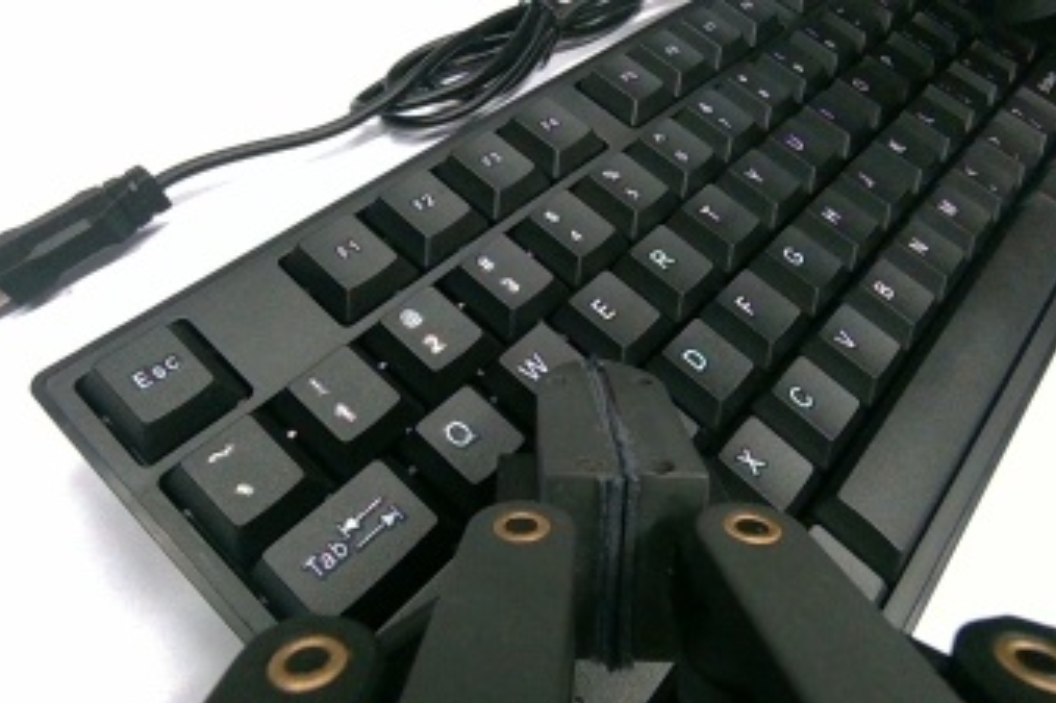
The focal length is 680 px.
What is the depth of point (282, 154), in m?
0.163
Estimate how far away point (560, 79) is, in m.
0.166
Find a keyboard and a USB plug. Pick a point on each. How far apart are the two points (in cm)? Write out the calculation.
Keyboard: pixel (788, 210), depth ≈ 15.5 cm
USB plug: pixel (29, 254), depth ≈ 12.6 cm
Gap in the image plane ≈ 15.4 cm
Depth gap = 15.5 − 12.6 = 2.9 cm
Total distance = √(gap in the image plane² + depth gap²) = √(15.4² + 2.9²) = 15.7 cm
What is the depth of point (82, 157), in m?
0.152
